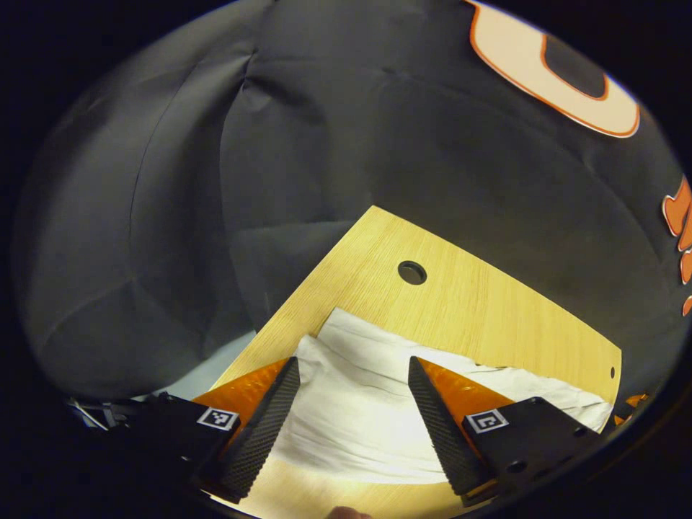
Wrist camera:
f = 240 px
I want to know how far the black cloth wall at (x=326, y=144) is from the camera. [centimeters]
The black cloth wall at (x=326, y=144) appears at a camera distance of 39.1 cm.
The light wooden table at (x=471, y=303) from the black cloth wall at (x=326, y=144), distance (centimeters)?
The straight-line distance between the light wooden table at (x=471, y=303) and the black cloth wall at (x=326, y=144) is 45.2 cm.
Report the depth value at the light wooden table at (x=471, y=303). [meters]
The light wooden table at (x=471, y=303) has a depth from the camera of 0.400 m.
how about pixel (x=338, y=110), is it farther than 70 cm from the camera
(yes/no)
no
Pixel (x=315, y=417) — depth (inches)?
From the viewpoint of this photo, pixel (x=315, y=417) is 8.3 in away.
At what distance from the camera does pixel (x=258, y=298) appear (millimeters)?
Pixel (x=258, y=298) lies at roughly 648 mm from the camera.
